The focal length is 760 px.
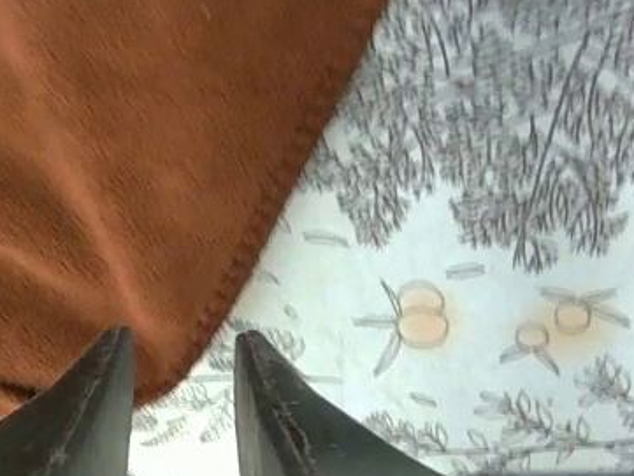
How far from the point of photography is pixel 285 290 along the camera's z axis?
0.591 ft

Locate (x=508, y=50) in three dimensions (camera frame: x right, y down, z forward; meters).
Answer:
(0.036, -0.036, 0.156)

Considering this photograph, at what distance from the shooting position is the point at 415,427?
182mm

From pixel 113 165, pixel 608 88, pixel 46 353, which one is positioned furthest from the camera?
pixel 46 353

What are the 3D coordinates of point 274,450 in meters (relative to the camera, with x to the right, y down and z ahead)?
(-0.005, 0.025, 0.088)

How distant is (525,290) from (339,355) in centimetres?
4.3

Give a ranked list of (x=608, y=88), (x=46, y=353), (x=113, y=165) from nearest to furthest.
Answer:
(x=608, y=88)
(x=113, y=165)
(x=46, y=353)

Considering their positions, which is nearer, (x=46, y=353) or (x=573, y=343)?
(x=573, y=343)

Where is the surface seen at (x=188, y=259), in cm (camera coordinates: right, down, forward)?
(-3.1, 0.5, 17.8)

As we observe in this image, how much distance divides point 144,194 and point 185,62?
0.032 m

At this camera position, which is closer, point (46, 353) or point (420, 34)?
point (420, 34)

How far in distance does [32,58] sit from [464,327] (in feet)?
0.379

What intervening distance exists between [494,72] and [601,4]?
2.1cm

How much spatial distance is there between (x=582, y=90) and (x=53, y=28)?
0.112m

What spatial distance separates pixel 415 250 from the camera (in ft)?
0.561

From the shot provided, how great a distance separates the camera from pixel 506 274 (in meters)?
0.168

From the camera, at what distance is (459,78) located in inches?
6.28

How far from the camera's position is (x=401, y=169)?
0.167 m

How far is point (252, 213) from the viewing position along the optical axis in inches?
6.81

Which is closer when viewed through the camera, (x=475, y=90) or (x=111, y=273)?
(x=475, y=90)

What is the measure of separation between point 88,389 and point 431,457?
102 millimetres

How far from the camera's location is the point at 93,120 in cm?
17.3

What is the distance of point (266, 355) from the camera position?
0.128m
